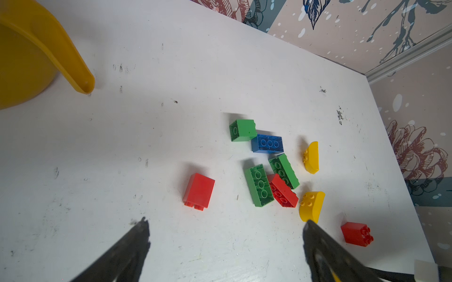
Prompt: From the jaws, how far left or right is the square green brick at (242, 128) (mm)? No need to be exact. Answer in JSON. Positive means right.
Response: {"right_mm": 32}

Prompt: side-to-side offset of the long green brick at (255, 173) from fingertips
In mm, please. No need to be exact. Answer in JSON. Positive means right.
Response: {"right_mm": 54}

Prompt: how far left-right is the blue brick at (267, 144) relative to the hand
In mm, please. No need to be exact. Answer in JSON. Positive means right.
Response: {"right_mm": 85}

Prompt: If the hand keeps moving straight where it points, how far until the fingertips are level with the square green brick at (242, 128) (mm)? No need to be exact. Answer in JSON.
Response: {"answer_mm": 202}

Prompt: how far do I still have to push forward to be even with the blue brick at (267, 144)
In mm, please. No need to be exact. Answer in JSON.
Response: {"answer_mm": 214}

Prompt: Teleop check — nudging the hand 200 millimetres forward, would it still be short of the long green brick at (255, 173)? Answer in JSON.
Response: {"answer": false}

